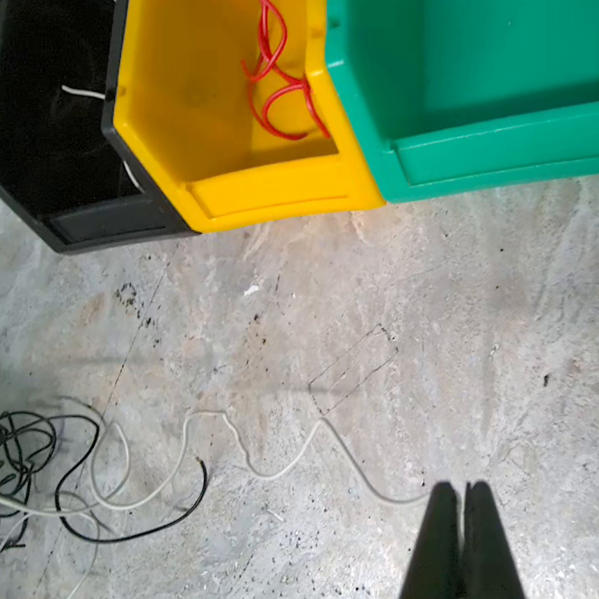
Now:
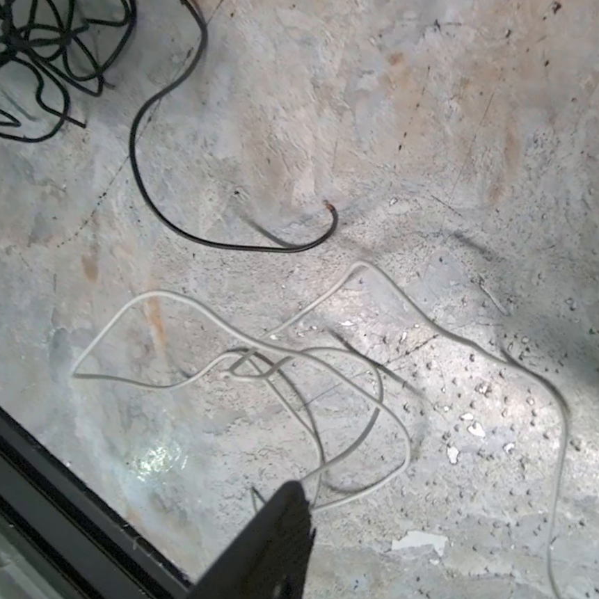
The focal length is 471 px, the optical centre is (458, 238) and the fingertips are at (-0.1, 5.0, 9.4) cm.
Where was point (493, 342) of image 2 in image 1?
[282, 543]
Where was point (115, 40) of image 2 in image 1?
[45, 455]
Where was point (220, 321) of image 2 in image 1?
out of view
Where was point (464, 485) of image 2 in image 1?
out of view
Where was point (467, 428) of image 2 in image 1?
out of view
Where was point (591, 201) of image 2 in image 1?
[304, 433]
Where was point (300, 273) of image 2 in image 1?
[173, 550]
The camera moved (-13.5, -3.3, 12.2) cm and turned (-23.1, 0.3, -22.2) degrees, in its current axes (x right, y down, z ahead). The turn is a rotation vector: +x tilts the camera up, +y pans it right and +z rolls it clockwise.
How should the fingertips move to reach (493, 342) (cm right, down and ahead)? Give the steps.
Match in image 1: (282, 543)
Lens distortion: small
With the camera's turn undone = (282, 543) rotated by (23.1, -0.3, 22.2) degrees = (245, 250)
Parallax in x = 245 - 493 = -248 px
Pixels from centre = 245 - 458 = -213 px
Depth = (focal length · move right - pixels from centre · move ahead) / parallax = (471 · (-13.5) - (-213) · 12.2) / (-248) = (-6358.5 - (-2598.6)) / (-248) = -3759.9 / (-248) = 15.2 cm
Right of the camera ≈ 1.1 cm
Down from the camera ≈ 3.2 cm
Offset = (right, down, depth) - fingertips = (1.1, 3.2, 15.2) - (-0.1, 5.0, 9.4) = (1.2, -1.8, 5.8) cm
Would the fingertips close on that exact spot? no
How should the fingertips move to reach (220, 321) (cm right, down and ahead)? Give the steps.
Match in image 1: out of view, so can't triangulate
Estimated depth ≈ 19.1 cm
Right of the camera ≈ -9.7 cm
Down from the camera ≈ 3.2 cm
Offset = (right, down, depth) - fingertips = (-9.7, 3.2, 19.1) - (-0.1, 5.0, 9.4) = (-9.6, -1.8, 9.7) cm
Would the fingertips close on that exact spot? no
